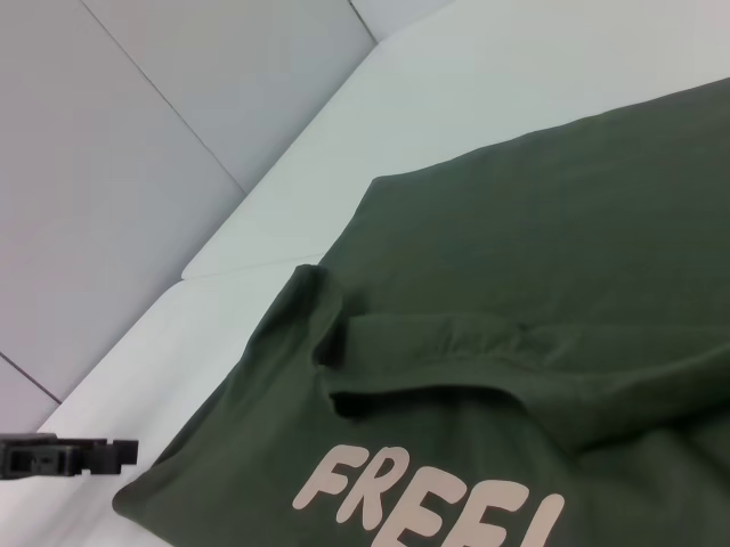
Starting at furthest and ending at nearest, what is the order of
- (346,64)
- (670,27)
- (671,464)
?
(346,64)
(670,27)
(671,464)

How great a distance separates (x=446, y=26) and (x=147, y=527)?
0.819m

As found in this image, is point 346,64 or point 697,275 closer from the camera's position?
point 697,275

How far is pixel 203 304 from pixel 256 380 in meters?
0.248

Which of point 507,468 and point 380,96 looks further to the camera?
point 380,96

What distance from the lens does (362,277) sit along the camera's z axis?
0.585m

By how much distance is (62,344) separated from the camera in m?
0.835

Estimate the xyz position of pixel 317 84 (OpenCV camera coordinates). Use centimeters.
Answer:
(-9.0, -31.4, 114.0)

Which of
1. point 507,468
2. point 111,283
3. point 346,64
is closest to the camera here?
point 507,468

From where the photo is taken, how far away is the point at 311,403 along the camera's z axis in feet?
1.584

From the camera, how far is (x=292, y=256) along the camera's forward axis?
72.6 centimetres

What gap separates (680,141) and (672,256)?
0.376 ft

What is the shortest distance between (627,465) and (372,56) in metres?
1.011

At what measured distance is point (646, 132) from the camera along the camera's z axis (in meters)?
0.478

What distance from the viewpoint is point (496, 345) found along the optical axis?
0.403 meters

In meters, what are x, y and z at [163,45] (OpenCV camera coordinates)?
(-0.286, -0.317, 0.957)

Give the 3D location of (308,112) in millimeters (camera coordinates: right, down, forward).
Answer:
(-103, -265, 1123)

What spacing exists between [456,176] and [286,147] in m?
0.527

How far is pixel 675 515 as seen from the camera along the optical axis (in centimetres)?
26.1

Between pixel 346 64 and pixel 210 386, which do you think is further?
pixel 346 64

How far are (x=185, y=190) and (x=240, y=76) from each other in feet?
0.674

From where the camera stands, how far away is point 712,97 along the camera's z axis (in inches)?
18.21

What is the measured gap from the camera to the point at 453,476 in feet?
1.153
